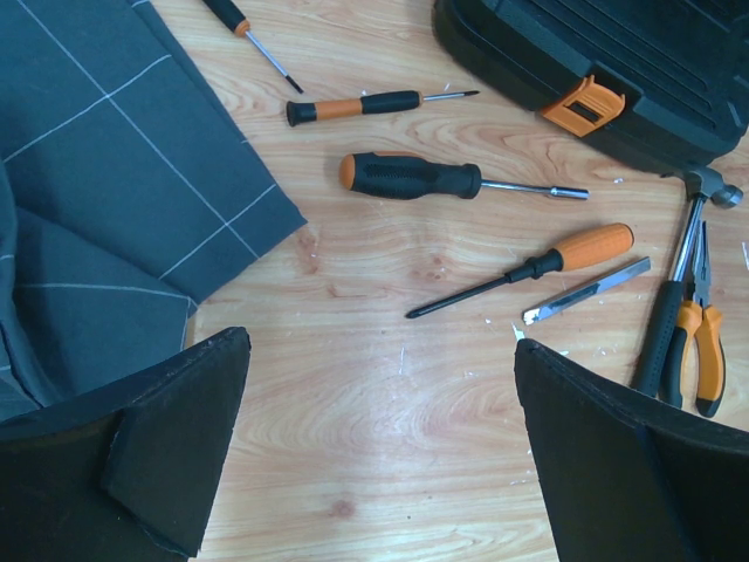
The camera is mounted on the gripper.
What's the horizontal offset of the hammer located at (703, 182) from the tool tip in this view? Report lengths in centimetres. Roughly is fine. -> right: 27
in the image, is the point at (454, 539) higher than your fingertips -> no
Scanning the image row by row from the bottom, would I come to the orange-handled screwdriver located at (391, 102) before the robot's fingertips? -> no
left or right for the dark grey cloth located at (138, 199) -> left
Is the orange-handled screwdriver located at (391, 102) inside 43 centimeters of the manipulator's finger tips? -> yes
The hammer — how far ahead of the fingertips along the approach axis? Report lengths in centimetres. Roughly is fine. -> 24
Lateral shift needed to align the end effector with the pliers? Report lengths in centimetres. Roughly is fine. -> right: 26
